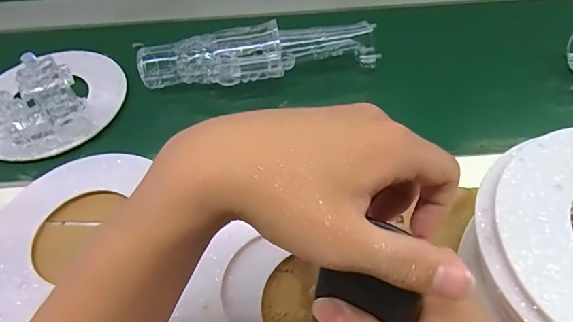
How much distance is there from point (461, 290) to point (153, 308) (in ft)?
0.52

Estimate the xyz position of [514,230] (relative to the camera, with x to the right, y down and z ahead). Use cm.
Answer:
(15.3, 4.7, 28.7)

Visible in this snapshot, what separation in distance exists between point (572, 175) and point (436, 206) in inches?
5.99

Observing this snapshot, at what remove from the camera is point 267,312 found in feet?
1.20

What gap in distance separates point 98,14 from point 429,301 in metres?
0.68

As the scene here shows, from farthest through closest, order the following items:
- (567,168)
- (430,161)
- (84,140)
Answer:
1. (84,140)
2. (567,168)
3. (430,161)

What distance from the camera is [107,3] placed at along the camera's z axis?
0.69 m

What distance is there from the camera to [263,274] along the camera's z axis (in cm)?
37.4

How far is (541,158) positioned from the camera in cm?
32.1

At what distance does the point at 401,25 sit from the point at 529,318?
1.612ft

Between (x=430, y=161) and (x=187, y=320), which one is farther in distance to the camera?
(x=187, y=320)

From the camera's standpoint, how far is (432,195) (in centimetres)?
22.9

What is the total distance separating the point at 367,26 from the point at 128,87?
0.32 meters

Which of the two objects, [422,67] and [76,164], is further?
[422,67]

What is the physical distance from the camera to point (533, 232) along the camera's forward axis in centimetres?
28.4

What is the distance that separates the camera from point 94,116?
511 millimetres

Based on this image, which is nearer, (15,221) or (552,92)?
(15,221)

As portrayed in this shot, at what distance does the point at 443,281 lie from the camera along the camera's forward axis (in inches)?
7.17

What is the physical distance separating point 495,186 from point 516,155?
35 mm

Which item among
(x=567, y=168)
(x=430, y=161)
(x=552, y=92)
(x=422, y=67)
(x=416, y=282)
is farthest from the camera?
(x=422, y=67)

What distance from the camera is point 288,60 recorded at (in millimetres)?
493

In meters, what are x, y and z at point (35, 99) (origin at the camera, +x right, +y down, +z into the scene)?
(-0.266, -0.065, 0.453)

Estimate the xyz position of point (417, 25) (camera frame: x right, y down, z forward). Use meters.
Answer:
(0.197, -0.204, 0.644)
